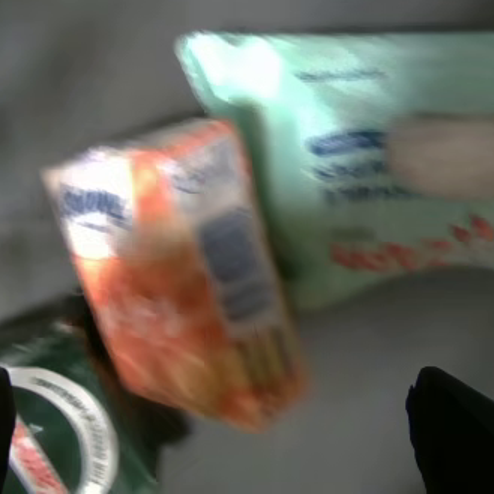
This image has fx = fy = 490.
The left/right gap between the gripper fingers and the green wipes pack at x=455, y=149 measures 6.5 cm to the right.
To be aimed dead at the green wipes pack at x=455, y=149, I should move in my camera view up.
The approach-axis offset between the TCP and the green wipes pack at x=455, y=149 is 5.1 cm.
